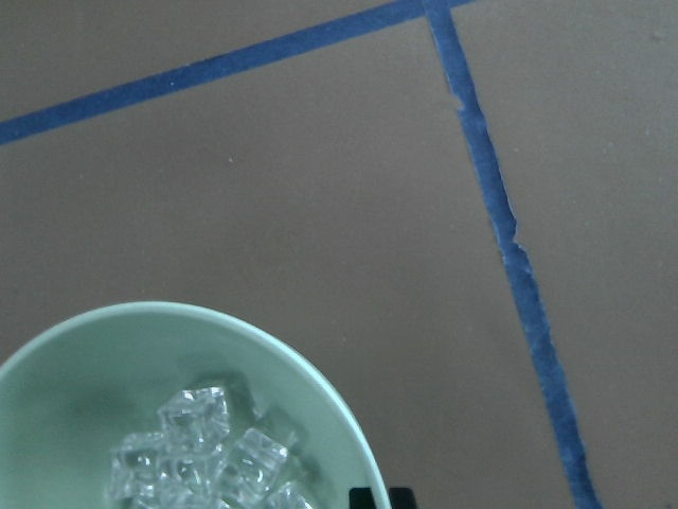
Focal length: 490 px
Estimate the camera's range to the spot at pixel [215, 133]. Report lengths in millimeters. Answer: Approximately 202 millimeters
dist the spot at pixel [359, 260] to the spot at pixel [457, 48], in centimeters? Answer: Approximately 9.5 centimeters
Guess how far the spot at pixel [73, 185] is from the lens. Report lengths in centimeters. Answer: Approximately 20.4 centimeters
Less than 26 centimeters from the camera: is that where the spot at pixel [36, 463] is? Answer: Yes
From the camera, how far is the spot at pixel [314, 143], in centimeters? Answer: Approximately 19.9 centimeters
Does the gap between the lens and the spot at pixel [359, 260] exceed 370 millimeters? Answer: No
